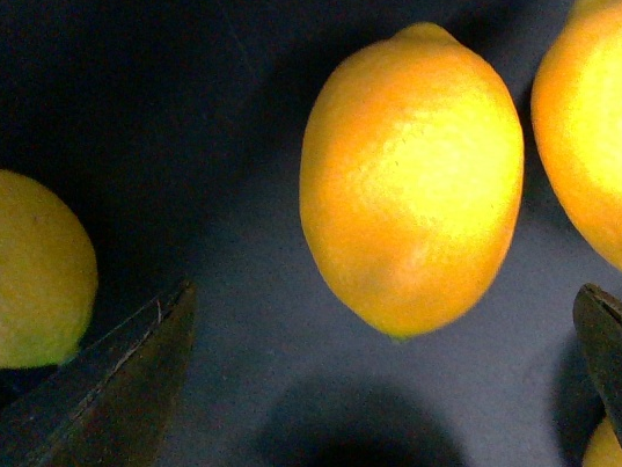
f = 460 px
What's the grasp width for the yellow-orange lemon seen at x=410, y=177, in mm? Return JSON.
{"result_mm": 62}
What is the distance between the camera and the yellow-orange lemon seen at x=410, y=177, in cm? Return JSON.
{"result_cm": 10.3}
